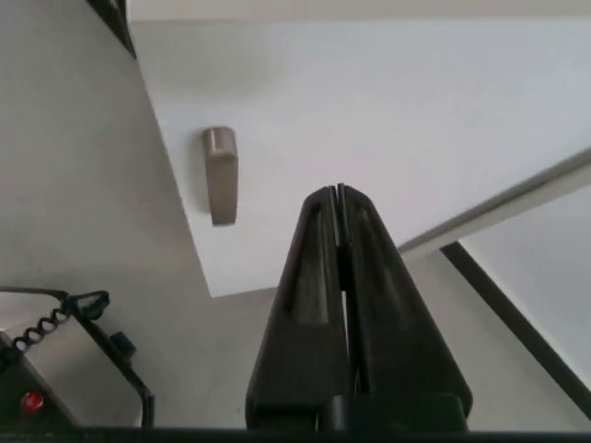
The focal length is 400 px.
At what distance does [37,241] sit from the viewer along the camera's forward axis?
33.54 inches

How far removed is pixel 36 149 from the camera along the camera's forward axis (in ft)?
2.909

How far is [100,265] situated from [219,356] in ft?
1.031

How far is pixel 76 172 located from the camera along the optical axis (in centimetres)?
88.2

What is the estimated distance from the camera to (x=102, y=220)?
865 millimetres

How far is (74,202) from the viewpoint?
87.0 cm

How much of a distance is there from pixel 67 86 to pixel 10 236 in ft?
1.168

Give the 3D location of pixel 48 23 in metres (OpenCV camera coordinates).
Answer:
(-0.583, -0.468, 0.959)

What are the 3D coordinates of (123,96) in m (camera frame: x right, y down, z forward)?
(-0.396, -0.289, 0.936)

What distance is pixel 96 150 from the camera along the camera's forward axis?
89.4 cm

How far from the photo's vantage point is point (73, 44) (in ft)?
3.117

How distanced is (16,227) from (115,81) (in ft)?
1.268

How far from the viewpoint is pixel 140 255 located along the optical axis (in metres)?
0.853

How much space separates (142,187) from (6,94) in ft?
1.238
